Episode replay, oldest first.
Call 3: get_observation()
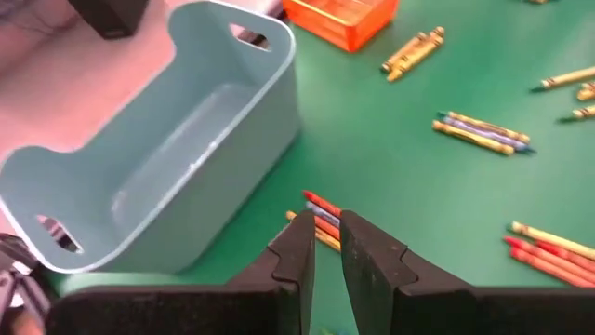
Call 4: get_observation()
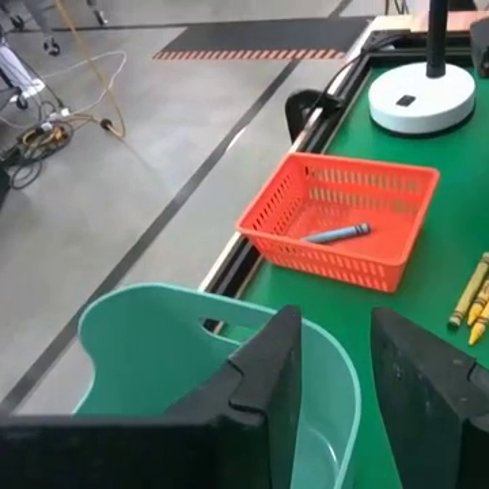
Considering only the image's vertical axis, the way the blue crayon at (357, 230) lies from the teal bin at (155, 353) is up.
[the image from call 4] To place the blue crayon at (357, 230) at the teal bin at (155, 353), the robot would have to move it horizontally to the left in the image.
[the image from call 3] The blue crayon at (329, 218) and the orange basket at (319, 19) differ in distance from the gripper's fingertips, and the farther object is the orange basket.
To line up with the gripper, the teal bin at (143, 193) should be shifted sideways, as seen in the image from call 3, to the right.
